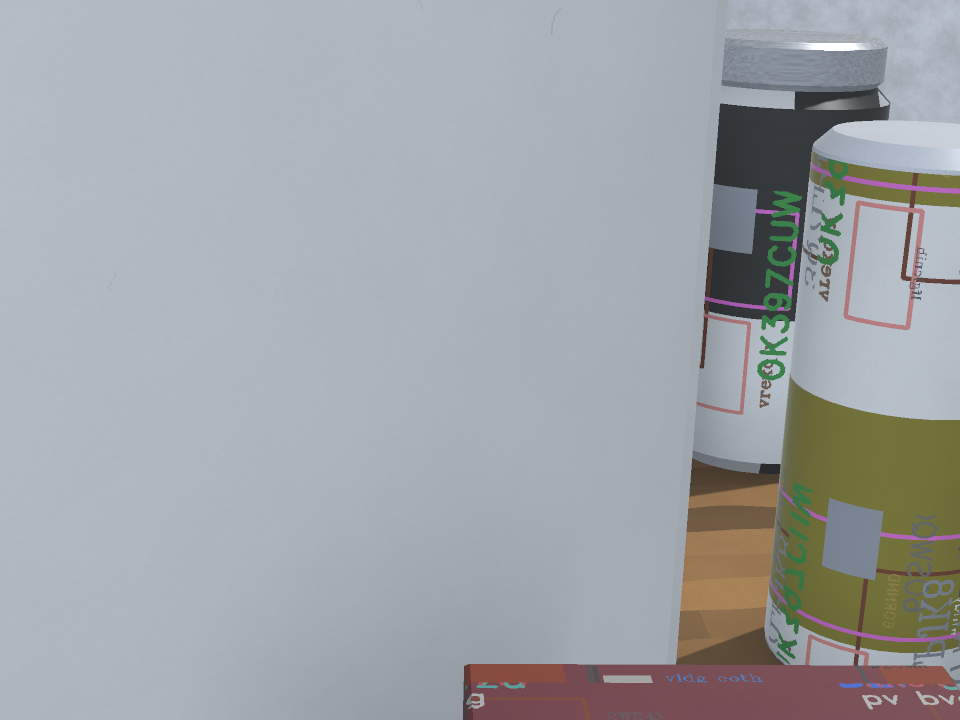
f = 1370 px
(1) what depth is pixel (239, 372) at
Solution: 7.3 inches
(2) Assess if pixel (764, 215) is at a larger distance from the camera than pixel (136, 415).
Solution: Yes
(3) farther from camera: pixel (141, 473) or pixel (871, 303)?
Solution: Pixel (871, 303)
